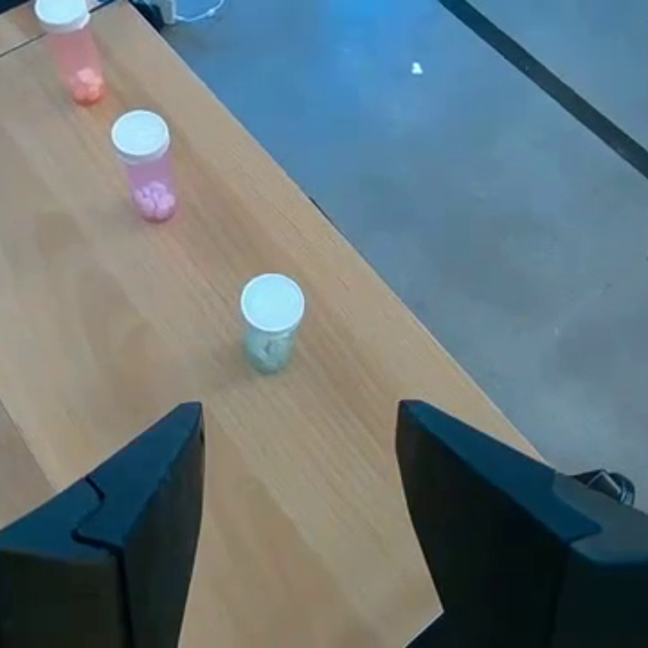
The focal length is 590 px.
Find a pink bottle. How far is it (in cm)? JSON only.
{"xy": [141, 135], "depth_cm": 27.2}
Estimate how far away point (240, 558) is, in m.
0.262
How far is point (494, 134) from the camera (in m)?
1.580
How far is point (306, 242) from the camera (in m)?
0.323
